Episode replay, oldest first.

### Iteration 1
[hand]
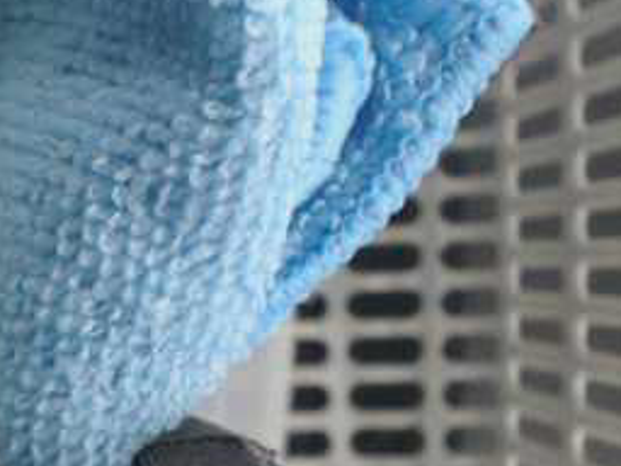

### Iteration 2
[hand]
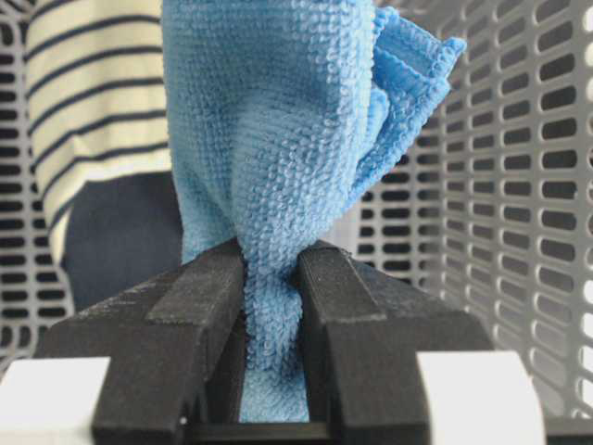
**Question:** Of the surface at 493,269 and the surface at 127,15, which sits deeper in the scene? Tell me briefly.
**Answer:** The more distant is the surface at 493,269.

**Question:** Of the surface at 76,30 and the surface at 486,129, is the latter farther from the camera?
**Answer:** Yes.

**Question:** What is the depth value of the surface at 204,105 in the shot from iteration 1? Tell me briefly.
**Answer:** Looks like 122 millimetres.

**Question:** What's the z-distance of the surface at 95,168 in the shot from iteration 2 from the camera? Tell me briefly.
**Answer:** 313 millimetres.

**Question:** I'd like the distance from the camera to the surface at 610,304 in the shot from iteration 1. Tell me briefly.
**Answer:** 404 millimetres from the camera.

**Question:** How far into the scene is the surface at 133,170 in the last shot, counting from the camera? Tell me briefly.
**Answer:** I'd say 316 millimetres.

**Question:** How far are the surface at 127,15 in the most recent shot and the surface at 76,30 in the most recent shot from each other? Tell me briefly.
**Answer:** I get 29 millimetres.

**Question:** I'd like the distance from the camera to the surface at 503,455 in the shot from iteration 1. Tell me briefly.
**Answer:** 464 millimetres, roughly.

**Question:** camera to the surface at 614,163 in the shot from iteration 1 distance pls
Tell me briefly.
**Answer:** I'd say 409 millimetres.

